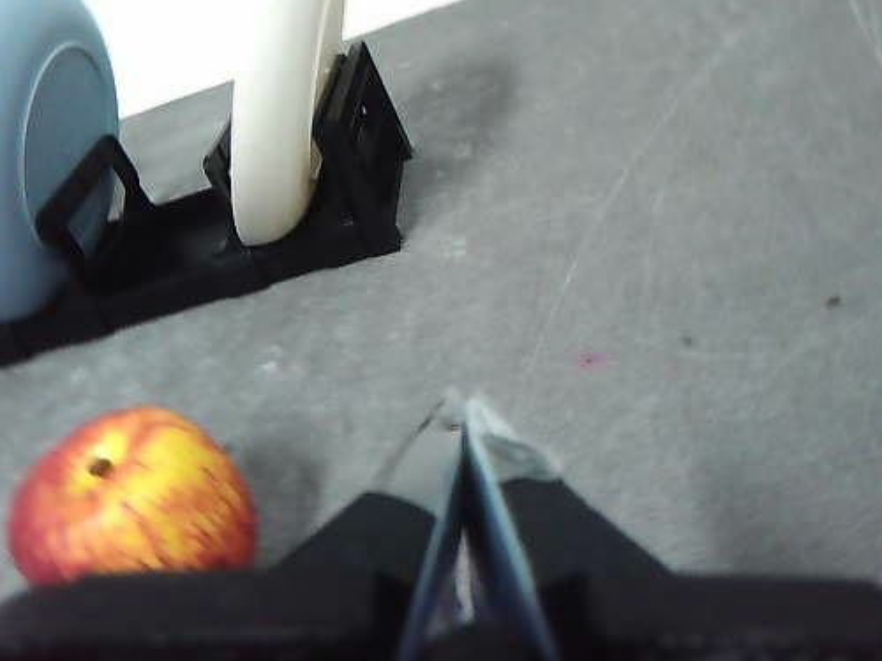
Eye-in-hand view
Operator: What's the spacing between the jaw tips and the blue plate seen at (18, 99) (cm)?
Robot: Around 35.5 cm
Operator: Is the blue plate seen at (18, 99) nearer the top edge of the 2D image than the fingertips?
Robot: Yep
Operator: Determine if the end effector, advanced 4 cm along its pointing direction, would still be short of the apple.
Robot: Yep
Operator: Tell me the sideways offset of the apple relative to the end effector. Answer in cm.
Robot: 10.2 cm to the left
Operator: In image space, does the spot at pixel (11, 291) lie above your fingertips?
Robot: Yep
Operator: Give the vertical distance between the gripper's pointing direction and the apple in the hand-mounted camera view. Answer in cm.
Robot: 8.3 cm down
